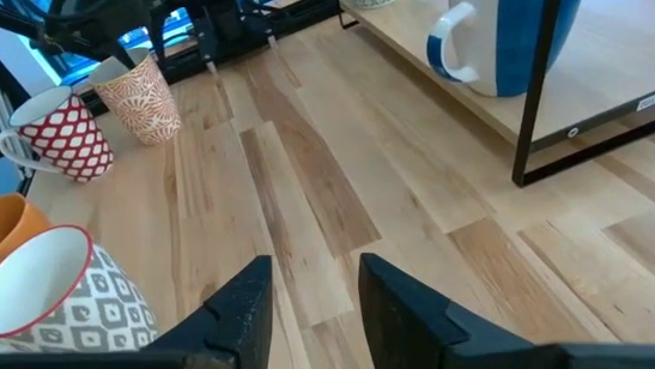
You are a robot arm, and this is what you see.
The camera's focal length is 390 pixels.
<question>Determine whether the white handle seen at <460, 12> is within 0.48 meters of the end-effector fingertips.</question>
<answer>Yes.</answer>
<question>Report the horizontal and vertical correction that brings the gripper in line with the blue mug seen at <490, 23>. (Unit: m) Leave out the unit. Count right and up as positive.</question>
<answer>(0.135, 0.079)</answer>
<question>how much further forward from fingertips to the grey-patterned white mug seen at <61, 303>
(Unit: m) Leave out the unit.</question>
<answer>0.098</answer>
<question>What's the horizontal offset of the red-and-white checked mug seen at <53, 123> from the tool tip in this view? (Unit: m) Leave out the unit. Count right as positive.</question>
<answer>-0.274</answer>
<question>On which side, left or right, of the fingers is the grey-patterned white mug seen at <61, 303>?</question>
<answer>left</answer>
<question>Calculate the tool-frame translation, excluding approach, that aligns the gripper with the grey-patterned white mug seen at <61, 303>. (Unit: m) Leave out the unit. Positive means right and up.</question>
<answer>(-0.141, -0.081)</answer>
